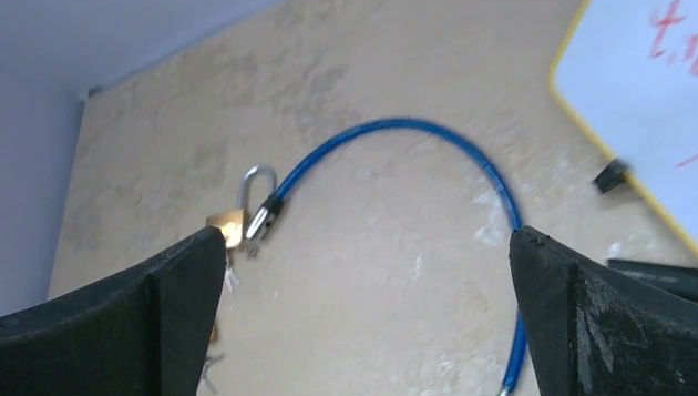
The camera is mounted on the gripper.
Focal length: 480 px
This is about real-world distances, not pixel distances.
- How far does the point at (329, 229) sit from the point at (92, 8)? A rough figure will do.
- 58 centimeters
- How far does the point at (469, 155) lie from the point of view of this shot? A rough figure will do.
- 52 centimeters
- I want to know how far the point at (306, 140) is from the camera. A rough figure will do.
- 65 centimeters
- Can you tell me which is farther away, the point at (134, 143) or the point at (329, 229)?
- the point at (134, 143)
